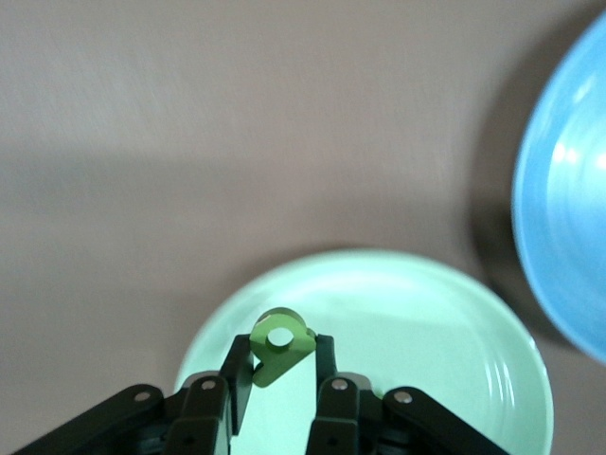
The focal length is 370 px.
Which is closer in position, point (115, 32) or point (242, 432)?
point (115, 32)

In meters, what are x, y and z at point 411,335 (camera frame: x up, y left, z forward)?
(-0.058, -0.059, 0.205)

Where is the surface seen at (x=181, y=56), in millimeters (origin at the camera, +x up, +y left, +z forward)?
(89, 63, 185)

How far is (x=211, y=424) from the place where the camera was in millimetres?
91

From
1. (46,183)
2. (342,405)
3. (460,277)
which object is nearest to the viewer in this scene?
(342,405)

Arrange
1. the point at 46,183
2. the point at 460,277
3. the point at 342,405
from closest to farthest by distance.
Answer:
the point at 342,405 → the point at 460,277 → the point at 46,183

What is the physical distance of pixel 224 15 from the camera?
0.596ft

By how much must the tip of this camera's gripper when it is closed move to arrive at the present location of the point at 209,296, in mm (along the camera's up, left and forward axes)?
(26, 44, 44)

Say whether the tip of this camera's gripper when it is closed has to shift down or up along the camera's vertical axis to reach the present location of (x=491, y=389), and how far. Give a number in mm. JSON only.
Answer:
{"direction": "down", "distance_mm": 27}

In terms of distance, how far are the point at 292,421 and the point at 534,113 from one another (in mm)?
206

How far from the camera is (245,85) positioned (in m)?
0.188

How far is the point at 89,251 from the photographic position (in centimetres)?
20.4

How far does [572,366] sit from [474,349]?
0.064m

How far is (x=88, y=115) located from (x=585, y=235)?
0.271 m

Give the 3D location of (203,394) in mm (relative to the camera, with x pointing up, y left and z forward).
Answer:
(-50, 32, 112)

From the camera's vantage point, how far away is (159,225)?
0.201 m

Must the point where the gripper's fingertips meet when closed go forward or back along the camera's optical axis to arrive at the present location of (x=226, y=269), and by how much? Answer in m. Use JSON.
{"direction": "forward", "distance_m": 0.041}

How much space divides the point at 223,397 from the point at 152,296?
11.6 centimetres

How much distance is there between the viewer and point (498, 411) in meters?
0.208

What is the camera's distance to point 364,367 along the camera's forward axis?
0.209 meters

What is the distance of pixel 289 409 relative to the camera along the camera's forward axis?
215 millimetres

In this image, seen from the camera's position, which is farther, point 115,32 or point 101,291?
point 101,291

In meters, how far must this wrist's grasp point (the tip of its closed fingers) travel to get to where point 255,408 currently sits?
0.068

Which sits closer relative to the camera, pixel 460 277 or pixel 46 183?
pixel 460 277

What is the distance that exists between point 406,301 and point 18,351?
0.228 meters

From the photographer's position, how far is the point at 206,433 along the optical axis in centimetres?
8.8

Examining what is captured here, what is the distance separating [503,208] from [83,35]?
23.6 cm
